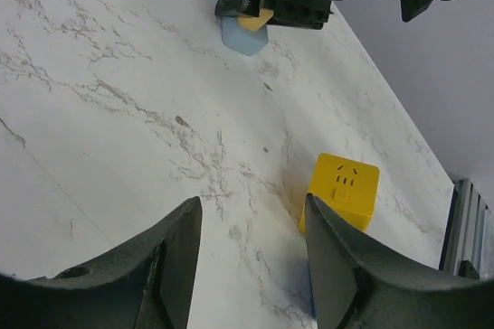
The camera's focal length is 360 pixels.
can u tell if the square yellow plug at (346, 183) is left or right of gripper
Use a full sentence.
Compared with the jaws, the square yellow plug at (346, 183) is off to the right.
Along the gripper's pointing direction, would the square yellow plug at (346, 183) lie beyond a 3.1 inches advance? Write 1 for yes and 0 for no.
1
